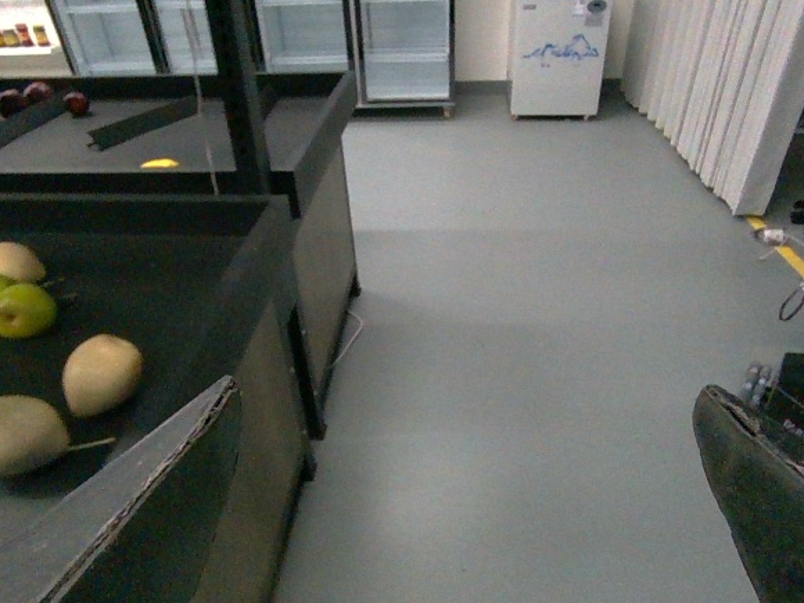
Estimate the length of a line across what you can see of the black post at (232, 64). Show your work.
True span ≈ 5.6 cm
Edge pixels: (217, 68), (251, 61)
Apparent span = √((251 - 217)² + (68 - 61)²) = 35 px
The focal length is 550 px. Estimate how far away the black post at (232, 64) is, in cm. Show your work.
Distance = focal length × true span / apparent span = 550 × 5.6 / 35 = 88.0 cm
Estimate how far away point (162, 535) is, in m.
0.075
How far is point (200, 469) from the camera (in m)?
0.083
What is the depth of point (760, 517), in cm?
8.3
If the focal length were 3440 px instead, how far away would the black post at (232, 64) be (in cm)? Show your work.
Distance = focal length × true span / apparent span = 3440 × 5.6 / 35 = 550.4 cm
